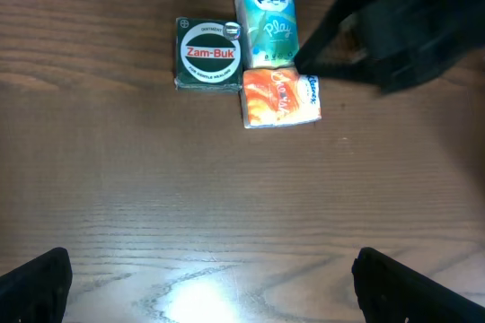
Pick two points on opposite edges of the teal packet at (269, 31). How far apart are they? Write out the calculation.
True size ≈ 5.0 cm
Edge pixels: (243, 35), (296, 29)
Size in pixels = √((296 - 243)² + (35 - 29)²) = 53 px
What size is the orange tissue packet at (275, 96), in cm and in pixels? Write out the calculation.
True size ≈ 7.3 cm
Edge pixels: (242, 99), (318, 94)
Size in pixels = √((318 - 242)² + (99 - 94)²) = 76 px
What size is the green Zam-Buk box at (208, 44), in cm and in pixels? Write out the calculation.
True size ≈ 6.5 cm
Edge pixels: (208, 90), (209, 20)
Size in pixels = √((209 - 208)² + (90 - 20)²) = 70 px
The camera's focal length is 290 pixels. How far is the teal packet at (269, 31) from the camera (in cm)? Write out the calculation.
Depth = focal length · true size / size in pixels = 290 · 5.0 / 53 = 27.4 cm
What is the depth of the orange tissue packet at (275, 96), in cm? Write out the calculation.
Depth = focal length · true size / size in pixels = 290 · 7.3 / 76 = 27.9 cm
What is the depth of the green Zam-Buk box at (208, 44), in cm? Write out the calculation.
Depth = focal length · true size / size in pixels = 290 · 6.5 / 70 = 26.9 cm
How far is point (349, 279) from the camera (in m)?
0.320
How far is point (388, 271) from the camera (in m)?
0.077
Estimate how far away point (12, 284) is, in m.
0.070
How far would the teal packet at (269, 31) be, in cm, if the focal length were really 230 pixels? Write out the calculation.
Depth = focal length · true size / size in pixels = 230 · 5.0 / 53 = 21.7 cm
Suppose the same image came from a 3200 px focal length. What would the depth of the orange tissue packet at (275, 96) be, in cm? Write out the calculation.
Depth = focal length · true size / size in pixels = 3200 · 7.3 / 76 = 307.4 cm
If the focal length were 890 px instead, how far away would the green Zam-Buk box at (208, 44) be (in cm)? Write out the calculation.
Depth = focal length · true size / size in pixels = 890 · 6.5 / 70 = 82.6 cm
